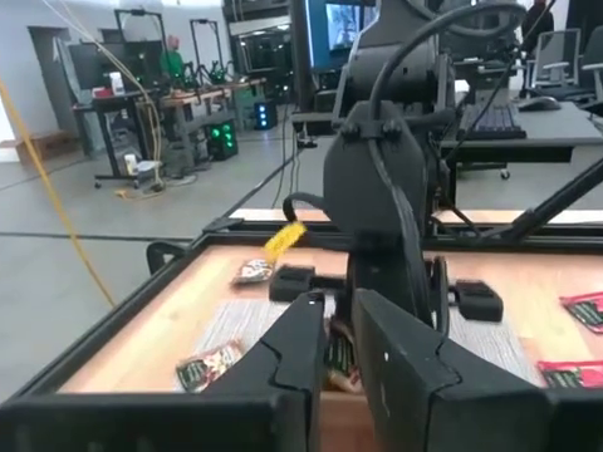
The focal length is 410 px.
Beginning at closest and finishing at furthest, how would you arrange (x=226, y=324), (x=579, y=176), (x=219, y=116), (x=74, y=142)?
(x=226, y=324), (x=579, y=176), (x=219, y=116), (x=74, y=142)

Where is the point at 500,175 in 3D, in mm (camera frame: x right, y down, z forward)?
(1709, -437, 3509)

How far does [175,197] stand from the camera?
407.6cm

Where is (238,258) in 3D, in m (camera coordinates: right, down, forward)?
(-0.107, 0.054, 0.683)

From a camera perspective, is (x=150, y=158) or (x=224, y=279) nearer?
(x=224, y=279)

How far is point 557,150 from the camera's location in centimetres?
96.8

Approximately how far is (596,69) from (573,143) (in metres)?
3.724

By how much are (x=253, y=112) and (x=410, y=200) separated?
604.3 centimetres

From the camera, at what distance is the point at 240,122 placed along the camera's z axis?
605.0 centimetres

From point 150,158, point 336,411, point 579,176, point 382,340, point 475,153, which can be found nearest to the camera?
point 382,340

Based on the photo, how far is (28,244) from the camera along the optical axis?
10.817 feet

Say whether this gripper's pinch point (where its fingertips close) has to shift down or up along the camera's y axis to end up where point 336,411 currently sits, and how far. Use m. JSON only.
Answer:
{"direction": "down", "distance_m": 0.128}

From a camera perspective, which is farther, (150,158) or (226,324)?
(150,158)

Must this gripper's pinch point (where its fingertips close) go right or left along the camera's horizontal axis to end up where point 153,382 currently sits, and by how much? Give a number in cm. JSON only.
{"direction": "left", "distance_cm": 16.5}

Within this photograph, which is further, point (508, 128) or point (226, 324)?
point (508, 128)

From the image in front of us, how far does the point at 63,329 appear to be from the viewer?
6.933 ft

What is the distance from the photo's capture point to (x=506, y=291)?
1.707 ft

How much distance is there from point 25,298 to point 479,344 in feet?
9.176

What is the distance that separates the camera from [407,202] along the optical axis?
24.3 cm

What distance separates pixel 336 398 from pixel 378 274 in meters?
0.117

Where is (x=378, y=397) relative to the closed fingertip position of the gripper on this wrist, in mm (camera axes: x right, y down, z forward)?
(7, 15, -26)

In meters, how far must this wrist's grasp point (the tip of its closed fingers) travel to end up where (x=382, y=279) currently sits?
0.171

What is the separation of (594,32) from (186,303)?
181.66 inches

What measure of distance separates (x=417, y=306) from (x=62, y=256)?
3.332 meters

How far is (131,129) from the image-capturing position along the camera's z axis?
4.757 meters

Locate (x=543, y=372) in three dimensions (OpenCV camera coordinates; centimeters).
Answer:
(22.9, 13.9, 38.5)

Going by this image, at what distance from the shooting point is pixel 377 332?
0.082 meters
